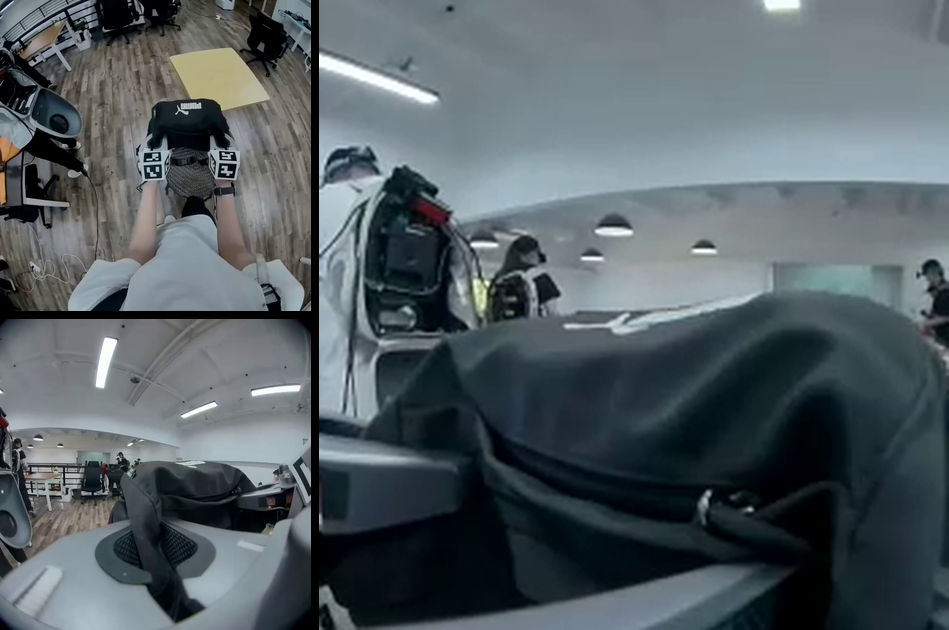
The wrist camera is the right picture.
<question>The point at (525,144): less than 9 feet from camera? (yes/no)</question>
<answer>no</answer>
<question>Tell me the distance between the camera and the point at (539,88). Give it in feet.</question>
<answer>14.5 feet</answer>
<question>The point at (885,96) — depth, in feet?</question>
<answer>9.0 feet</answer>
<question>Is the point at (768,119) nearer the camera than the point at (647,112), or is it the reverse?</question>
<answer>the point at (768,119)</answer>
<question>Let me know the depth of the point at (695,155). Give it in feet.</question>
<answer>11.7 feet</answer>
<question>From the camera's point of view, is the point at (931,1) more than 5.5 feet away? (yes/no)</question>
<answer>yes</answer>
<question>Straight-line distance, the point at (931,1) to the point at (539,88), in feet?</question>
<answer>12.5 feet</answer>
